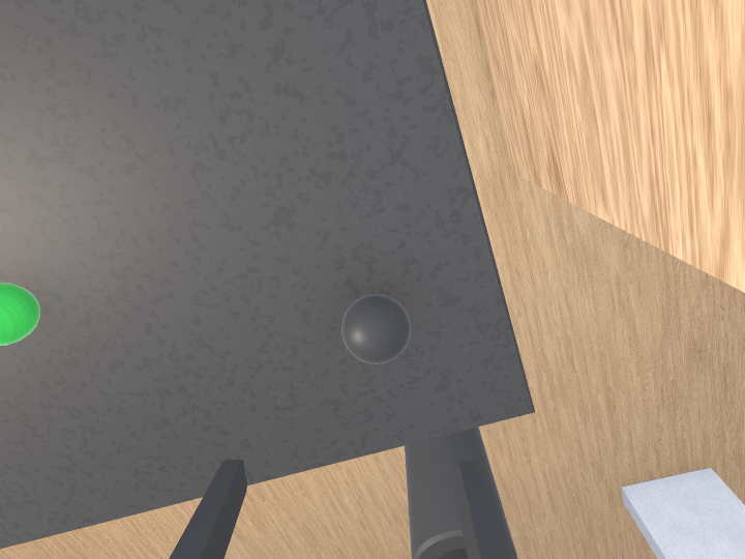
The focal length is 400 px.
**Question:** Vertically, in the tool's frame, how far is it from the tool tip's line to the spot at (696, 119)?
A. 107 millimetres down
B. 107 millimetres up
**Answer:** B

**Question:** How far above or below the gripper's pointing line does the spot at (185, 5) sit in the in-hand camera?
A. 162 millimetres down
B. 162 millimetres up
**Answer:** B

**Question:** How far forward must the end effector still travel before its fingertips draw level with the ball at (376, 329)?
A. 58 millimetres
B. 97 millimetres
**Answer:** B

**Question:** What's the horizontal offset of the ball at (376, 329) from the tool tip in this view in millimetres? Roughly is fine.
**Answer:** 8 millimetres right.

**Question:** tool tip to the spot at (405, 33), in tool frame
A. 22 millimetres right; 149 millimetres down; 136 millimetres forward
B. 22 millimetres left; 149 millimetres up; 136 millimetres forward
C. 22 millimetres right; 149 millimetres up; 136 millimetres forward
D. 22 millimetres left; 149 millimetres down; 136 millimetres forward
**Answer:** C

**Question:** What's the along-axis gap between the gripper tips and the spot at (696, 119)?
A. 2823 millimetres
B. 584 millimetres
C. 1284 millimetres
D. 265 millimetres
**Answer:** D

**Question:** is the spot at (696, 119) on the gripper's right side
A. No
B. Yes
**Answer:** B

